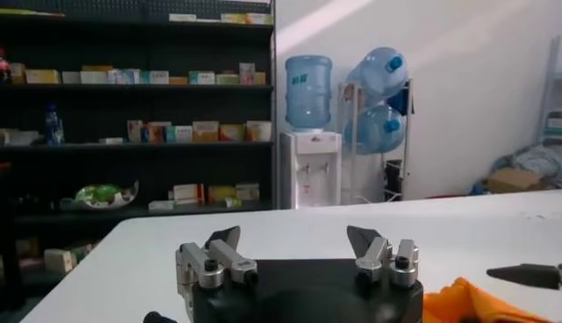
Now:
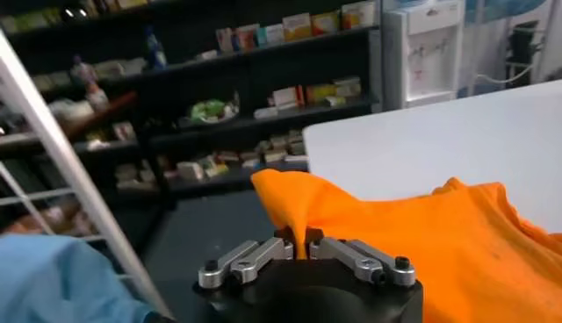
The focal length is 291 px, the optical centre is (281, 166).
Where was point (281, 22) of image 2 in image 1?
[191, 124]
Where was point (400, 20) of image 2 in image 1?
[290, 141]
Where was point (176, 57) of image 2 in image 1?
[76, 137]
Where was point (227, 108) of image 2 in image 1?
[118, 195]
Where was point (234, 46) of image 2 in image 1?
[143, 138]
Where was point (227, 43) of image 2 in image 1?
[136, 134]
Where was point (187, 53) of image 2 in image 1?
[92, 135]
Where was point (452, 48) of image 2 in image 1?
[334, 170]
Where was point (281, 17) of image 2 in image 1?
[191, 121]
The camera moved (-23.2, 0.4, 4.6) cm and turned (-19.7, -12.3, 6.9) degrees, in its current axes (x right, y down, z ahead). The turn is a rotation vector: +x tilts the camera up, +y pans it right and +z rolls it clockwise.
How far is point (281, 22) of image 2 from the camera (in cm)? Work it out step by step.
Match in image 1: (191, 124)
Lens distortion: small
Without the rotation = (191, 124) rotated by (19.7, 12.3, -6.9) degrees = (240, 25)
Shift in x = 240 − 281 = -41 px
Pixels from centre = 240 − 281 = -41 px
Depth = (focal length × move right − pixels from centre × move ahead) ÷ shift = (291 × (-23.2) − (-41) × 4.6) ÷ (-41) = (-6751.2 − (-188.6)) ÷ (-41) = -6562.6 ÷ (-41) = 160.1 cm
